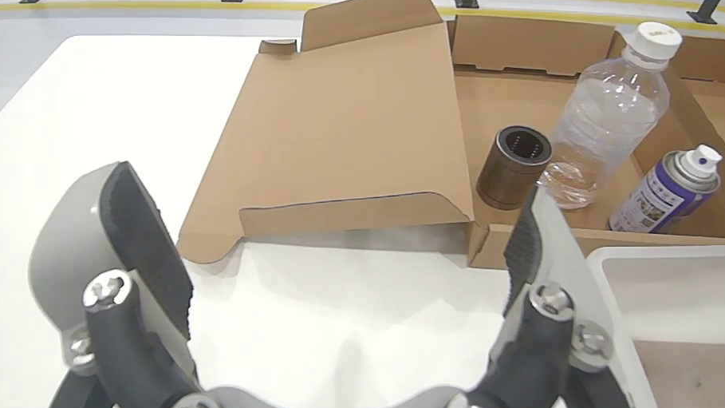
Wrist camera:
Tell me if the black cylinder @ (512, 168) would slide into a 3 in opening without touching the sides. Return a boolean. True
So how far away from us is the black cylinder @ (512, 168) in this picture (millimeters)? Approx. 336 mm
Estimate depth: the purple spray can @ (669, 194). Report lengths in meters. Approx. 0.290 m
